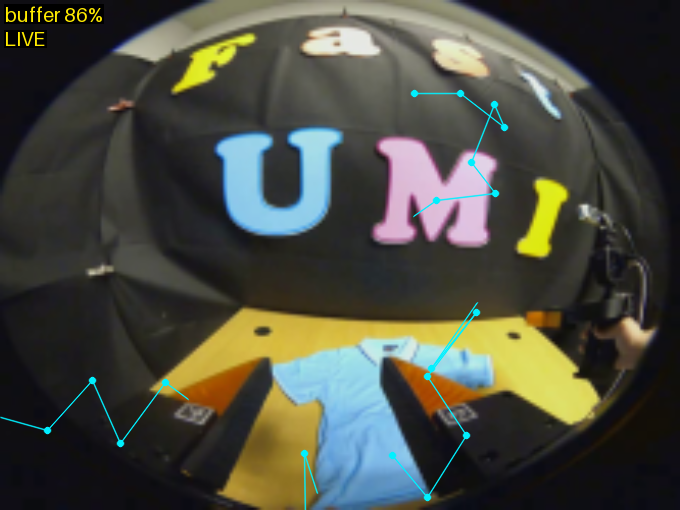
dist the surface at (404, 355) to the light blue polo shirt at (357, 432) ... 28.0 centimetres
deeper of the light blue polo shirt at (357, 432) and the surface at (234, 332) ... The surface at (234, 332)
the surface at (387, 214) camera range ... 55.8 centimetres
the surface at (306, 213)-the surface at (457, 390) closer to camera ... The surface at (457, 390)
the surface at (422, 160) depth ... 51.5 centimetres
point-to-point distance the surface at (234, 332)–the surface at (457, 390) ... 64.7 centimetres
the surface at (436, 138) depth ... 49.8 centimetres
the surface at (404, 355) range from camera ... 52.2 centimetres
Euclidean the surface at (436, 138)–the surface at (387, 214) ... 28.5 centimetres
